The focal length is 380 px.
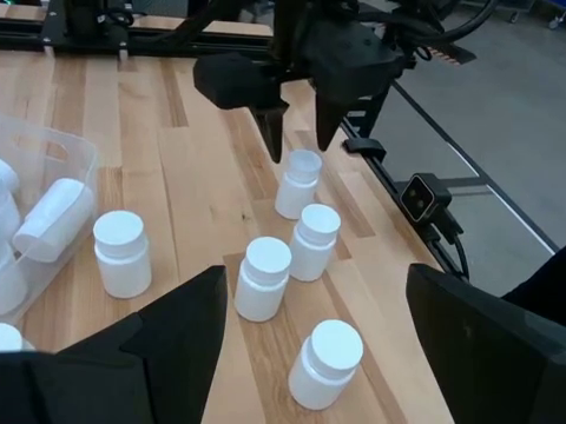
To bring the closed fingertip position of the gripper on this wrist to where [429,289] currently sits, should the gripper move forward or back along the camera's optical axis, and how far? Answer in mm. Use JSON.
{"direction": "back", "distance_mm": 17}

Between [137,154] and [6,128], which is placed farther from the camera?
[137,154]

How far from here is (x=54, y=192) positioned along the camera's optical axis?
336mm

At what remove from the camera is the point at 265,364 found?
30.5 cm

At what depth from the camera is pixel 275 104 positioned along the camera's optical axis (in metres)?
0.315

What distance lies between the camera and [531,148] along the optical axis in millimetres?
2580

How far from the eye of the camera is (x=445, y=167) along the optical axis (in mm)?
2228

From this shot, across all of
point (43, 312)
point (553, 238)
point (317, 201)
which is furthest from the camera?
point (553, 238)

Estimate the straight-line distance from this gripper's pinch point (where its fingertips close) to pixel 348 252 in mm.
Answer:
307

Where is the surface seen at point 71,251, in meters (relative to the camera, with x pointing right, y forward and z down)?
(-0.188, 0.338, 0.035)

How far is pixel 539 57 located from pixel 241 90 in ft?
16.932

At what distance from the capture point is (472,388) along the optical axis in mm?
75

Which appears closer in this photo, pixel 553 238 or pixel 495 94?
pixel 553 238

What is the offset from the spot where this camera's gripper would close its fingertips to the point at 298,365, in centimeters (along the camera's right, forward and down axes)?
(0.0, 16.0, 8.9)

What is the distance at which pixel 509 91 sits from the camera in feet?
10.763

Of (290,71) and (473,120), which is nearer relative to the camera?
(290,71)

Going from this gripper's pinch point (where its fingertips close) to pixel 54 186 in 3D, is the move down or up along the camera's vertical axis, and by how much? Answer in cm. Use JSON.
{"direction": "up", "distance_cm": 4.3}

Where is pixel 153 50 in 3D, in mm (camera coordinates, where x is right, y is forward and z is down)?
(-223, 660, -280)

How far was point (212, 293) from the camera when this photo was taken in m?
0.089

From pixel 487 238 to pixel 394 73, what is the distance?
71.07 inches

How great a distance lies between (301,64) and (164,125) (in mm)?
276

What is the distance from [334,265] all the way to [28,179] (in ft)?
1.086

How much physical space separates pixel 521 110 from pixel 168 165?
3372 millimetres

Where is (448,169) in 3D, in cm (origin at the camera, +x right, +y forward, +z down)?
(97.0, 222.5, -25.2)

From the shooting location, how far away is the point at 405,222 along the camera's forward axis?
1.515ft

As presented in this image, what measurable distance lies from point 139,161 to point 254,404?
30.4 cm

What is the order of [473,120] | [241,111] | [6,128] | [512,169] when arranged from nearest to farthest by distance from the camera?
[6,128] < [241,111] < [512,169] < [473,120]
